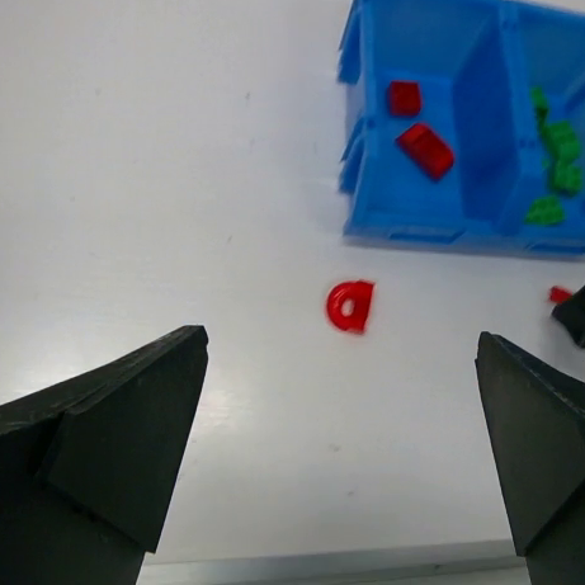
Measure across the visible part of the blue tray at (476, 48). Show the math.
Actual size ≈ 24.7 cm
Opposite edges: (491, 247), (517, 1)
Size in the image = √((517 - 491)² + (247 - 1)²) = 247 px
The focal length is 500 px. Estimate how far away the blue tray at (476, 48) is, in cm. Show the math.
Depth = focal length × actual size / size in the image = 500 × 24.7 / 247 = 50.0 cm
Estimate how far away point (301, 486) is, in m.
0.416
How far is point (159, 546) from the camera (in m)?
0.378
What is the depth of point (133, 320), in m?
0.421
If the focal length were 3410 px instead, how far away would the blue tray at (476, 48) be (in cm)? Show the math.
Depth = focal length × actual size / size in the image = 3410 × 24.7 / 247 = 341.0 cm
